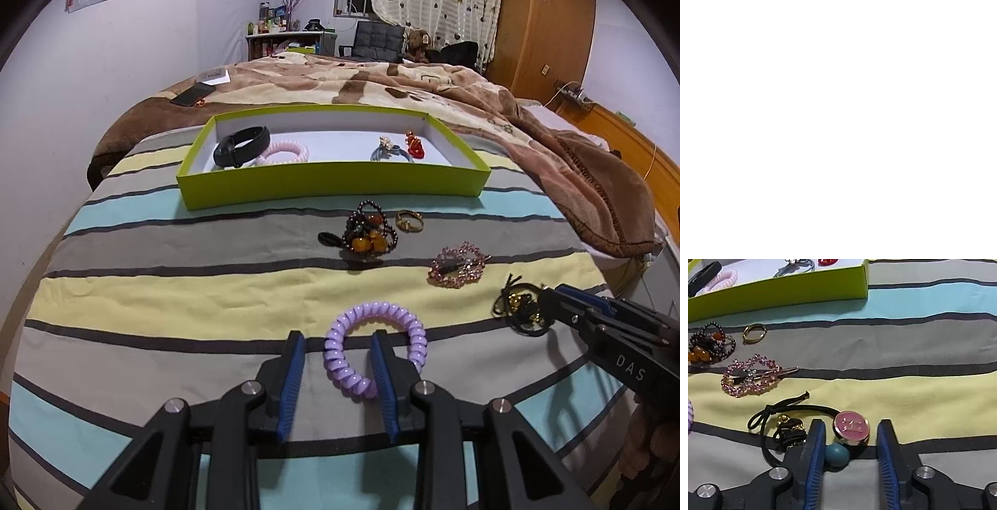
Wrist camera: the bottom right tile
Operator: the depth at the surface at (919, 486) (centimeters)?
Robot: It's roughly 7.4 cm from the lens.
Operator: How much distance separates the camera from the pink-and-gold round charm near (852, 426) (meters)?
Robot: It's about 0.126 m away.
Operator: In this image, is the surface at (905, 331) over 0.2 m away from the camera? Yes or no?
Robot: no
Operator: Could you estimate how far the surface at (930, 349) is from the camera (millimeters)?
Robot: Roughly 153 mm from the viewpoint.
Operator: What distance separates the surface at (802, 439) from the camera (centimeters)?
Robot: Depth: 12.8 cm.
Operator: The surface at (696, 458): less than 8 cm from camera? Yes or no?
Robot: no
